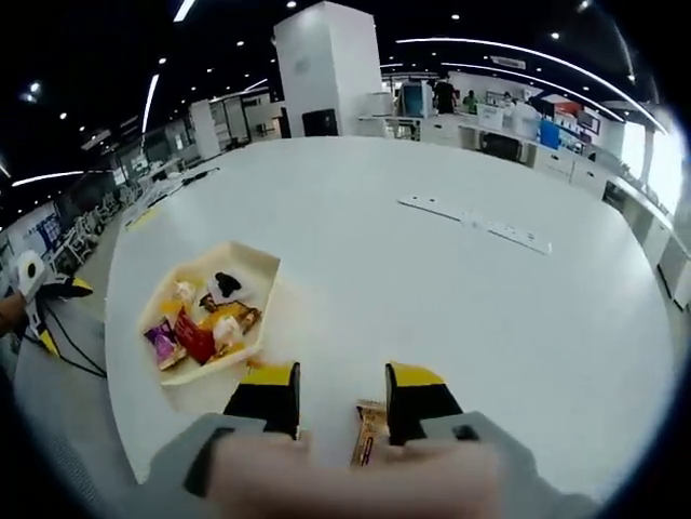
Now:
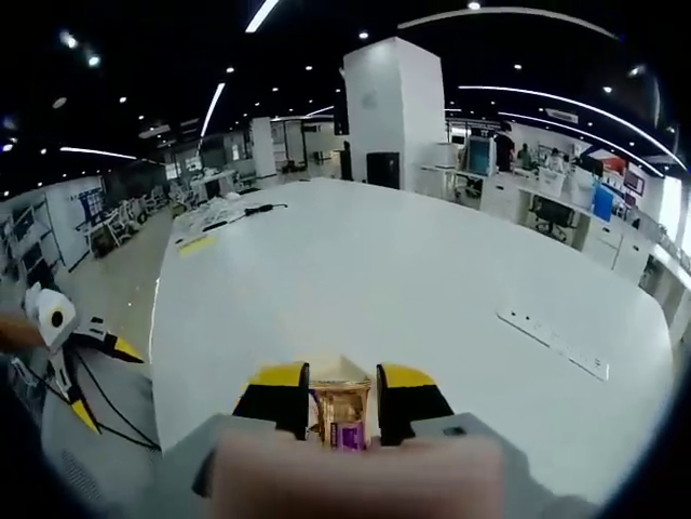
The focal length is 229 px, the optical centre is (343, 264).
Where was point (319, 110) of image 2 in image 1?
[256, 83]
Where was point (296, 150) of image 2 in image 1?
[238, 127]
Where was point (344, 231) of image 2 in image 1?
[265, 173]
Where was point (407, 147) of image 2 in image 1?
[342, 102]
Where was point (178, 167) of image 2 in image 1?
[125, 169]
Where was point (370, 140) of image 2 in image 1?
[306, 101]
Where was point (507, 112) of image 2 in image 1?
[451, 63]
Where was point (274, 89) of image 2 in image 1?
[209, 70]
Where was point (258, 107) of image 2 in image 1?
[195, 91]
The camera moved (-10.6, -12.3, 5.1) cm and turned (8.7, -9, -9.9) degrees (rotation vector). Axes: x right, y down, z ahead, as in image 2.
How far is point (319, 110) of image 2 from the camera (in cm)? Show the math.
Same point in image 1: (256, 83)
Lens distortion: too large to triangulate
Depth by eye: about 547.1 cm
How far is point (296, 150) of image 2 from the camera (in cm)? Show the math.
Same point in image 1: (238, 127)
Lens distortion: too large to triangulate
Depth by eye: about 597.5 cm
